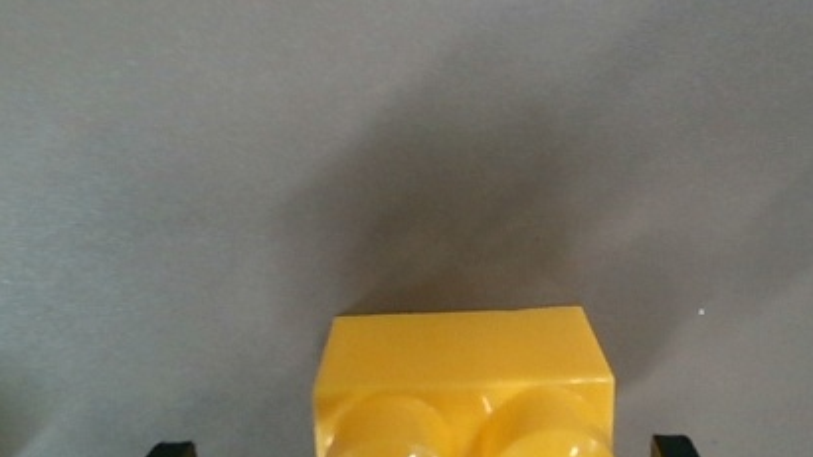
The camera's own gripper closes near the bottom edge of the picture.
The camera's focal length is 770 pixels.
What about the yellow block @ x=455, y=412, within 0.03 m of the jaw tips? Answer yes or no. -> Yes.
